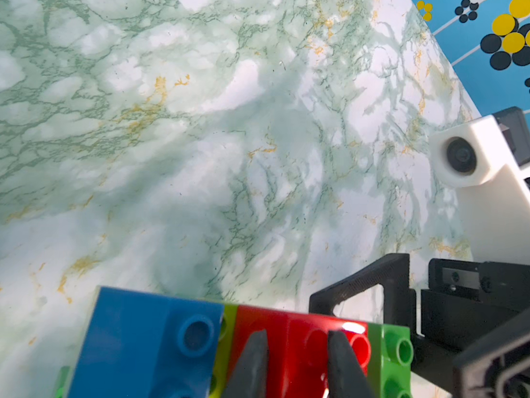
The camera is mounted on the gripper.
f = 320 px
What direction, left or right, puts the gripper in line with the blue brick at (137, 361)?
left
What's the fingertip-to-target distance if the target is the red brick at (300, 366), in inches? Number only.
0.2
